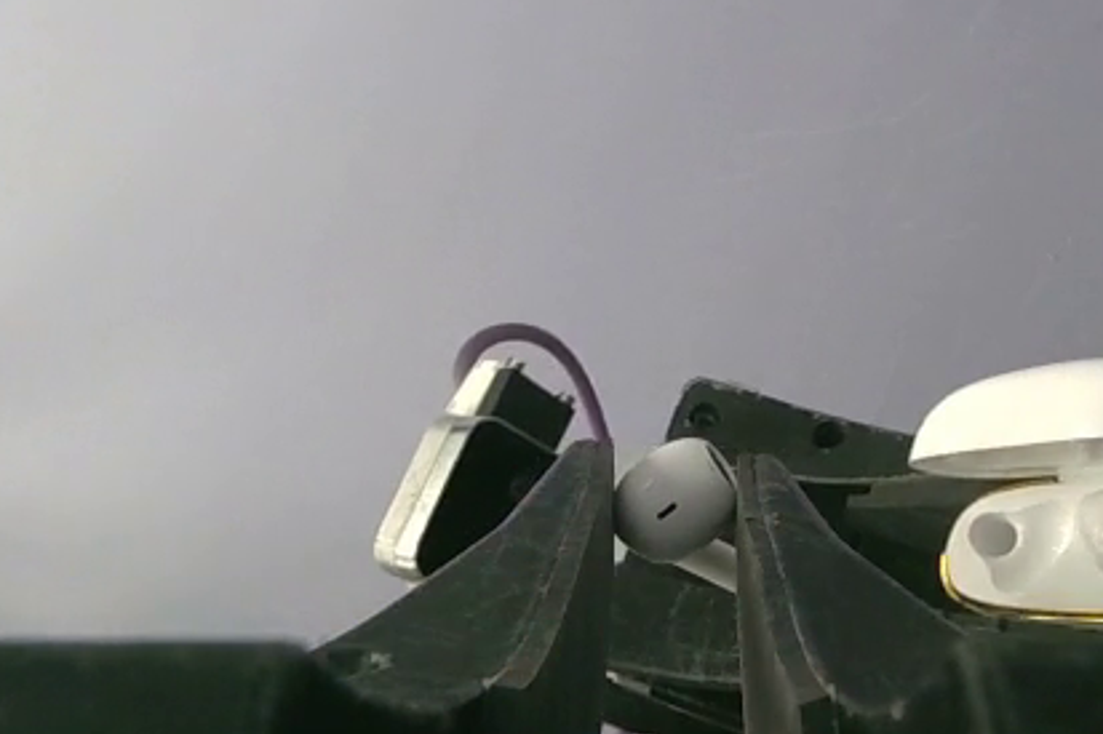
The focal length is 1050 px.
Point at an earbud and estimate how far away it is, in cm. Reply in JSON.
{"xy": [674, 503], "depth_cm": 14.2}
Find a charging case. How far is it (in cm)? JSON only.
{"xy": [1090, 441], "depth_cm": 16.5}
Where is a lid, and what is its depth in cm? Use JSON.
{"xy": [1037, 423], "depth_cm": 16.8}
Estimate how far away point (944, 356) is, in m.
0.730
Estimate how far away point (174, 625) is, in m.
0.715
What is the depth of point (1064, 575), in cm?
16.5
